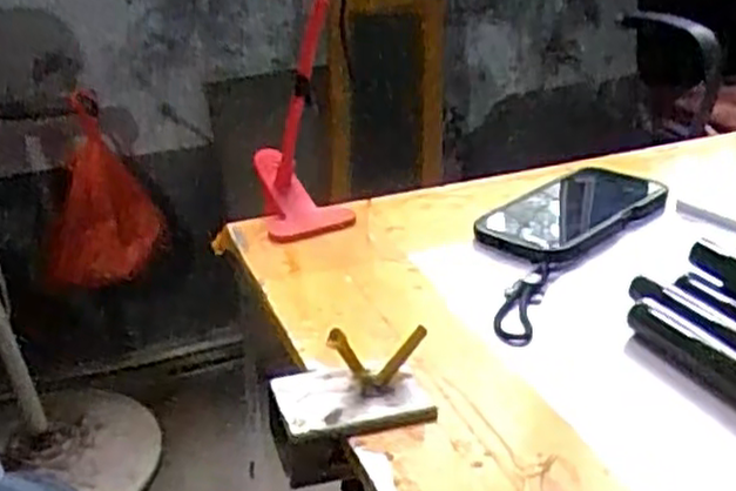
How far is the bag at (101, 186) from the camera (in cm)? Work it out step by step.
Opposite edges: (90, 90), (58, 287)
True size ≈ 38.9 cm
Size in the image = √((90 − 58)² + (287 − 90)²) = 200 px
Focal length ≈ 830 px
Distance = focal length × true size ÷ size in the image = 830 × 38.9 ÷ 200 = 161.4 cm
